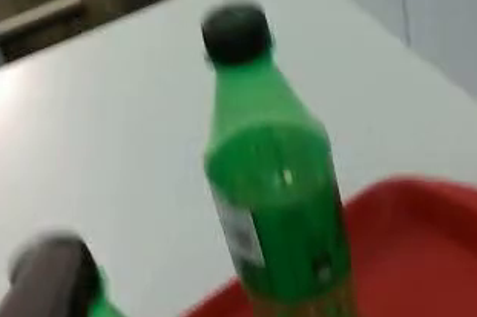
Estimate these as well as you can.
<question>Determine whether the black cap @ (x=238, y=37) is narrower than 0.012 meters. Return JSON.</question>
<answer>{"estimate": false}</answer>
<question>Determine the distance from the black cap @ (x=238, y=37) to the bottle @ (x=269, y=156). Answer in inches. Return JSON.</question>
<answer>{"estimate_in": 2.2}</answer>
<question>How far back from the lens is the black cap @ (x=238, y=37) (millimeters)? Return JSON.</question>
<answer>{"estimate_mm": 394}</answer>
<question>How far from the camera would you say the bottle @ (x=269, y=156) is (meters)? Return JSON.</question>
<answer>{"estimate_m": 0.410}</answer>
